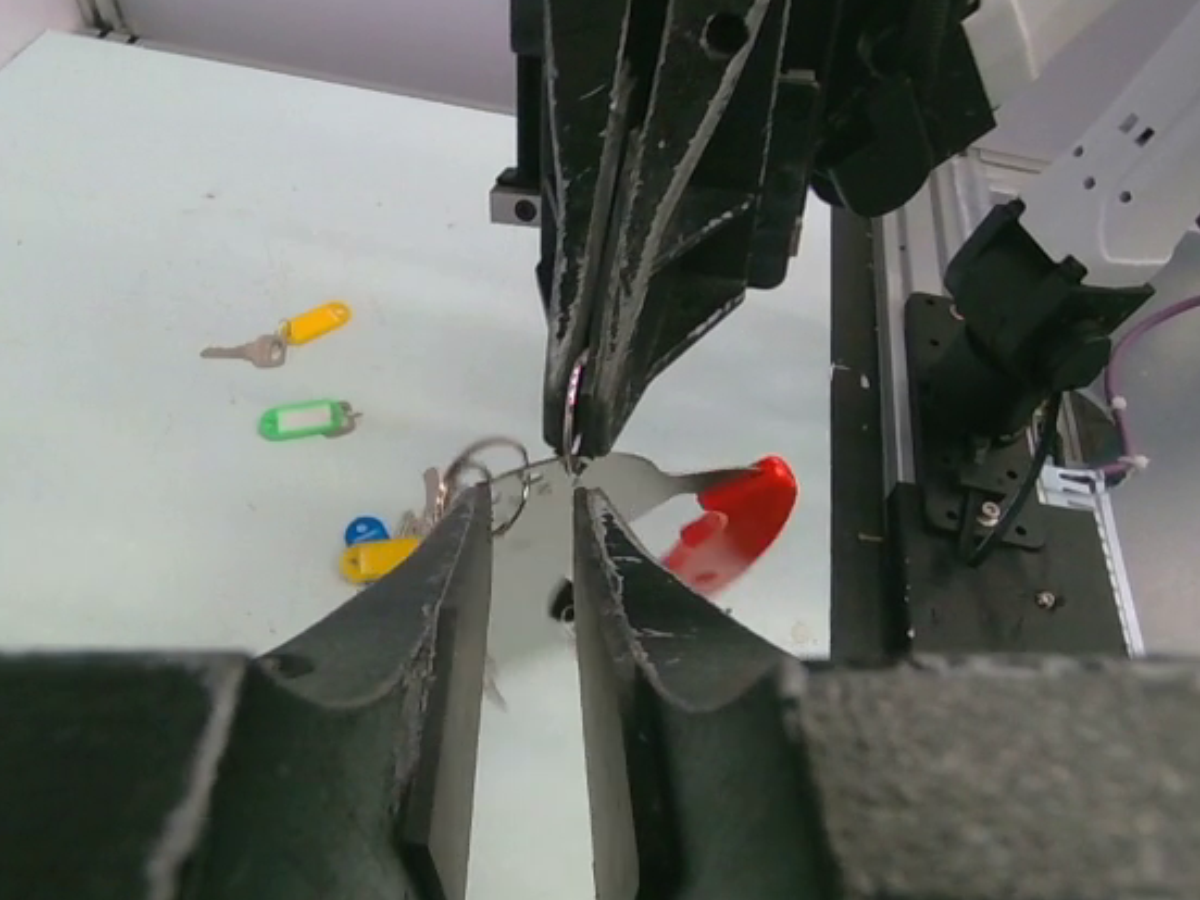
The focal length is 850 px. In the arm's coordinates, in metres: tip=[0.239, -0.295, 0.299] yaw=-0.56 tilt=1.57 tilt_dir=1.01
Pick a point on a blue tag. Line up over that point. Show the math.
Blue tag: pixel (364, 529)
Going straight down, the gripper lands at: (527, 507)
Offset right in the image ≈ -0.078 m
Offset up in the image ≈ 0.164 m, ignoring height (the point only appears below the landing spot because of the viewpoint)
Image right, in the arm's axes = (cos(yaw), sin(yaw)) = (cos(-0.56), sin(-0.56)) = (0.847, -0.531)
Image up, in the arm's axes = (-sin(yaw), cos(yaw)) = (0.531, 0.847)
Move = offset right × image right + offset up × image up = -0.078 × (0.847, -0.531) + 0.164 × (0.531, 0.847) = (0.021, 0.180) m
Target = tip + move = (0.239, -0.295) + (0.021, 0.180) = (0.260, -0.115) m
Length of the move = √(0.021² + 0.180²) = 0.181 m
Already lined up (within 0.02 m)? 0.181 ≥ 0.02, so no
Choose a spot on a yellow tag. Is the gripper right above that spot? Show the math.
Yellow tag: pixel (309, 325)
Going straight down, the gripper lands at: (527, 507)
Offset right in the image ≈ -0.131 m
Offset up in the image ≈ 0.311 m
Image right, in the arm's axes = (cos(yaw), sin(yaw)) = (cos(-0.56), sin(-0.56)) = (0.847, -0.531)
Image up, in the arm's axes = (-sin(yaw), cos(yaw)) = (0.531, 0.847)
Move = offset right × image right + offset up × image up = -0.131 × (0.847, -0.531) + 0.311 × (0.531, 0.847) = (0.054, 0.333) m
Target = tip + move = (0.239, -0.295) + (0.054, 0.333) = (0.293, 0.038) m
Length of the move = √(0.054² + 0.333²) = 0.337 m
Lined up (within 0.02 m)? 0.337 ≥ 0.02, so no
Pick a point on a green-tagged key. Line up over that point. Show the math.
Green-tagged key: pixel (316, 416)
Going straight down, the gripper lands at: (527, 507)
Offset right in the image ≈ -0.115 m
Offset up in the image ≈ 0.238 m
Image right, in the arm's axes = (cos(yaw), sin(yaw)) = (cos(-0.56), sin(-0.56)) = (0.847, -0.531)
Image up, in the arm's axes = (-sin(yaw), cos(yaw)) = (0.531, 0.847)
Move = offset right × image right + offset up × image up = -0.115 × (0.847, -0.531) + 0.238 × (0.531, 0.847) = (0.029, 0.263) m
Target = tip + move = (0.239, -0.295) + (0.029, 0.263) = (0.268, -0.032) m
Length of the move = √(0.029² + 0.263²) = 0.265 m
Already lined up (within 0.02 m)? 0.265 ≥ 0.02, so no
